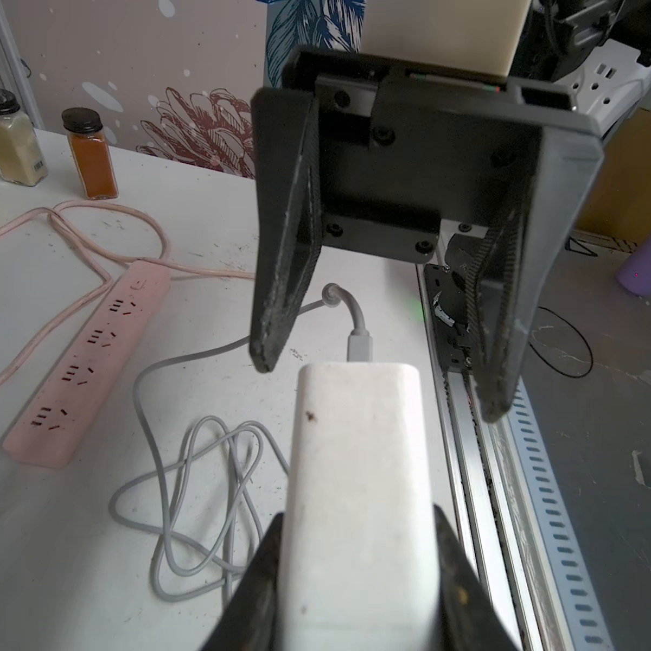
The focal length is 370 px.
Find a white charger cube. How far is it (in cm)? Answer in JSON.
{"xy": [359, 546], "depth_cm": 6.7}
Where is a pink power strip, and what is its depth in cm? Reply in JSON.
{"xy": [49, 430], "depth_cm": 30.9}
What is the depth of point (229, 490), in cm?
33.7
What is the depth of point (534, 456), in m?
0.434
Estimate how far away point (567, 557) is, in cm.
36.8
